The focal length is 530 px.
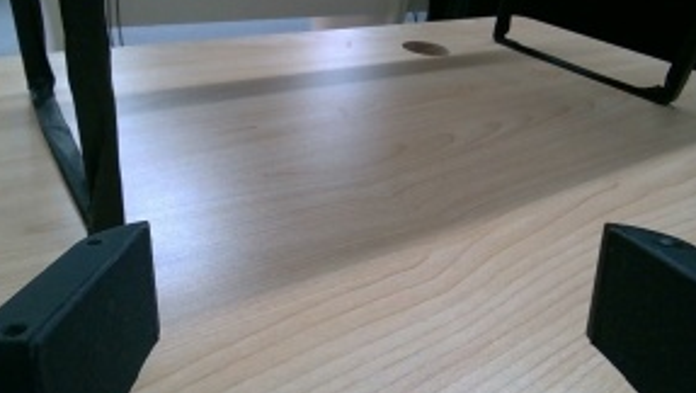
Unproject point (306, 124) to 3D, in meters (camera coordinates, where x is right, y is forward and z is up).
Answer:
(-0.030, 0.379, 0.051)

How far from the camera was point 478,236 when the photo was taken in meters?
0.278

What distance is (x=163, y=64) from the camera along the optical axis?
1.513ft

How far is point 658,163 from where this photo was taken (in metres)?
0.384

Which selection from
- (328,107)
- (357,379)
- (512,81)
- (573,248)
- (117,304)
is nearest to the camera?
(117,304)

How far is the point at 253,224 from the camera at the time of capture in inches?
10.38

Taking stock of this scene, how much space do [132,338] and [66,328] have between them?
2.0 cm

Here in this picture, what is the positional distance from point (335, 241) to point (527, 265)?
94mm

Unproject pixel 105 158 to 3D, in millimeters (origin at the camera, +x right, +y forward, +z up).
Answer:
(-94, 201, 15)

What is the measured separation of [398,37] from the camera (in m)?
0.633

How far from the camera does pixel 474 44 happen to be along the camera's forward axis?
0.637 m

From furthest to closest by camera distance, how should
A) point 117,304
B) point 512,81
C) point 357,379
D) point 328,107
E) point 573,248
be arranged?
point 512,81
point 328,107
point 573,248
point 357,379
point 117,304

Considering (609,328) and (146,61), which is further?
(146,61)

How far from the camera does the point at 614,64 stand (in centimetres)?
61.4

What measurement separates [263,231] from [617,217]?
0.205 metres

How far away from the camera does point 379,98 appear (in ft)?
1.454

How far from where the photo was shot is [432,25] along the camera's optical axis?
70.3 cm

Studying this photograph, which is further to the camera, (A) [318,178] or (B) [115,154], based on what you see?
(A) [318,178]

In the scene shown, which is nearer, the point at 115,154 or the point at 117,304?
the point at 117,304

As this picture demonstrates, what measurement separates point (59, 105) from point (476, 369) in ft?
1.055

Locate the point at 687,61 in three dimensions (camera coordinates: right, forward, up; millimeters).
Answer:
(300, 482, 119)

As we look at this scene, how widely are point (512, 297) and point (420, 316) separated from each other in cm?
4.7

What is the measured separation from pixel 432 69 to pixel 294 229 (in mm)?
323
